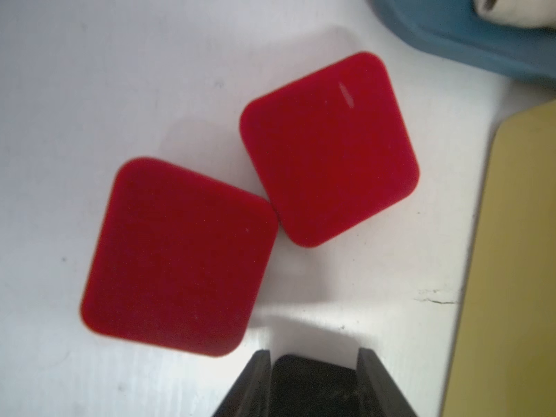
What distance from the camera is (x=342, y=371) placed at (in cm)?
10.4

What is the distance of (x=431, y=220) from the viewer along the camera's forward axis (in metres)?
0.117

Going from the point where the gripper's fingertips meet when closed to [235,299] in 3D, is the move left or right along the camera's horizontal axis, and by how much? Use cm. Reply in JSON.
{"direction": "left", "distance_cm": 2.5}

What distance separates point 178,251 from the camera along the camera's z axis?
8.2cm

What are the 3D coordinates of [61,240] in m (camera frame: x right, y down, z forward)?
(-0.085, 0.012, 0.101)

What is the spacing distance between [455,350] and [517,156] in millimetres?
105

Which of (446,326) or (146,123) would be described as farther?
(446,326)

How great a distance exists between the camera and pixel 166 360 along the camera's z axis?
0.108 metres

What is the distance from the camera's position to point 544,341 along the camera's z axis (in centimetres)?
8.3

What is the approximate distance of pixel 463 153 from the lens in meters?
0.117

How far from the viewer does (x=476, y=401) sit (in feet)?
0.350

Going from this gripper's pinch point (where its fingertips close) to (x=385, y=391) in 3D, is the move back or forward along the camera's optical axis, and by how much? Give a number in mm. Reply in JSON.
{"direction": "back", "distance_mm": 30}

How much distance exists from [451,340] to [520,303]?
0.146ft

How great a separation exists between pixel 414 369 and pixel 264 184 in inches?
5.16

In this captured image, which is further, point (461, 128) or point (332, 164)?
point (461, 128)

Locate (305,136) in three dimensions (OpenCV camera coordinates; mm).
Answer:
(11, -24, 86)

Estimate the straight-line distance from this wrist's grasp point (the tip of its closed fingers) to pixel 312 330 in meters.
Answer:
0.024

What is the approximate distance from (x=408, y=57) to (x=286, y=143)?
0.254ft

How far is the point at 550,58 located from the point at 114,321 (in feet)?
0.711

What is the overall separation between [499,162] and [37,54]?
205 millimetres

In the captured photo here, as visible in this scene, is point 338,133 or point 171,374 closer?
point 338,133

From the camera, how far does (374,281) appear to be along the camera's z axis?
4.58 inches

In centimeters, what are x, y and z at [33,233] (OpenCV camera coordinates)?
(-9.4, 0.9, 10.0)

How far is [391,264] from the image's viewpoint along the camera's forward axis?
0.117m

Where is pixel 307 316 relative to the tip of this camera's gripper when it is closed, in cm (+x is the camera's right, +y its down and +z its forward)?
(0.5, -0.5, 2.2)
